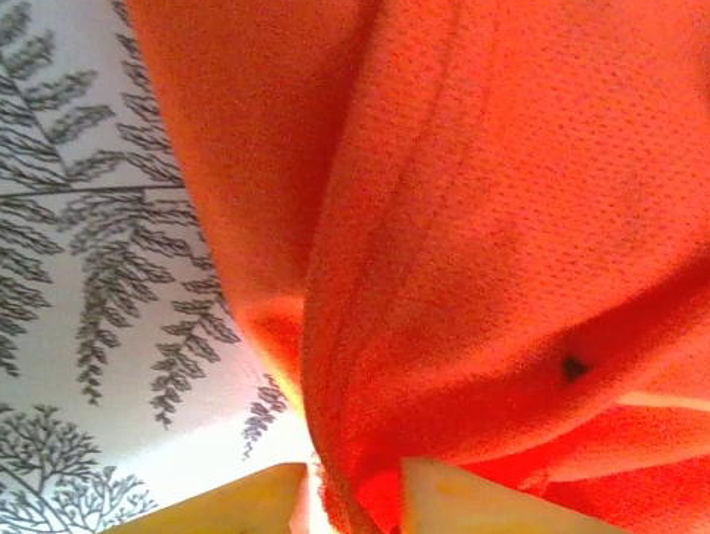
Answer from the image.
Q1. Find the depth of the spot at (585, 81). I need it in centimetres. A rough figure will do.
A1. 9 centimetres.

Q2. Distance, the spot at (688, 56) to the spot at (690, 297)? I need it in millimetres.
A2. 41 millimetres.

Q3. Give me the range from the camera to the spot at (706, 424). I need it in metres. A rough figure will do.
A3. 0.12 metres.

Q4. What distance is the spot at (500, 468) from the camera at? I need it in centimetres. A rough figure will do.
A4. 11 centimetres.

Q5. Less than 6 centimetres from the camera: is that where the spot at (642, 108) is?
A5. Nope.

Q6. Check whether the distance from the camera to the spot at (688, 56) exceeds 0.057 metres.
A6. Yep.

